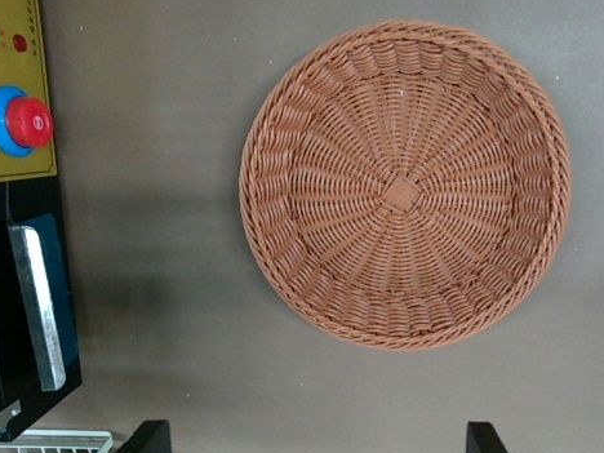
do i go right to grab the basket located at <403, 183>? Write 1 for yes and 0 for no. 1
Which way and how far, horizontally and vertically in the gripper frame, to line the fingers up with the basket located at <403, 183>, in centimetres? right: 5.6 centimetres and up: 7.9 centimetres
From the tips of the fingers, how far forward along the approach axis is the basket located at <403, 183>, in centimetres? 34.0 centimetres
